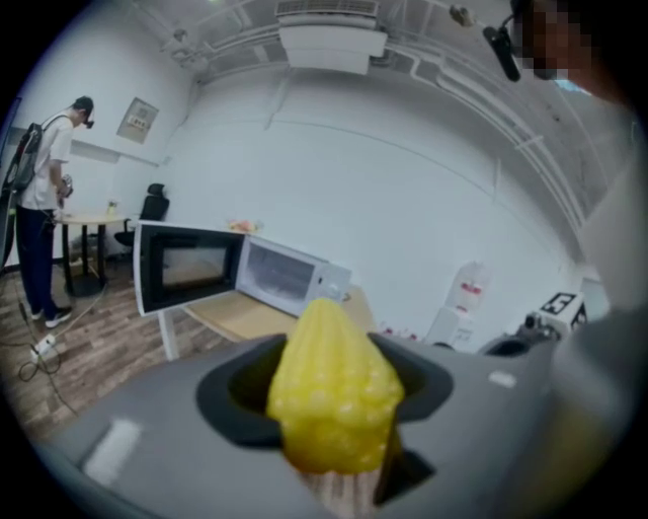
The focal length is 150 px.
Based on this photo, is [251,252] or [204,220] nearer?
[251,252]

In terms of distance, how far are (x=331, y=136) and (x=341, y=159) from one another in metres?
0.286

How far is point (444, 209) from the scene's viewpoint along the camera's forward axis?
1.190 metres

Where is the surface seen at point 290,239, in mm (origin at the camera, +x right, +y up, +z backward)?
(-320, 181, -1361)

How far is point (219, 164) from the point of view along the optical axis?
136.6cm

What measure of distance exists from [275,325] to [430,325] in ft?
5.100

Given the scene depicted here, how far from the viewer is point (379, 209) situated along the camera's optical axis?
125.6cm

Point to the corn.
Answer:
(329, 389)

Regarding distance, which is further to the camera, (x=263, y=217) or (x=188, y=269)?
(x=263, y=217)

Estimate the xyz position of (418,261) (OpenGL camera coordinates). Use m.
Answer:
(0.846, -0.013, -1.261)

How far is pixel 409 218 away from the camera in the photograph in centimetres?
123.6

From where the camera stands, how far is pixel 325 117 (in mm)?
1218

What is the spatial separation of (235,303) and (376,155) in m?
1.550

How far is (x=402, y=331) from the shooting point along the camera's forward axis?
4.342 feet

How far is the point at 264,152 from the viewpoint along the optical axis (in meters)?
1.308

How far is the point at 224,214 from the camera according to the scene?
1410 millimetres

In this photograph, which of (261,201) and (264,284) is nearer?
(264,284)

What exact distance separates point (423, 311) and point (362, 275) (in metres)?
0.727
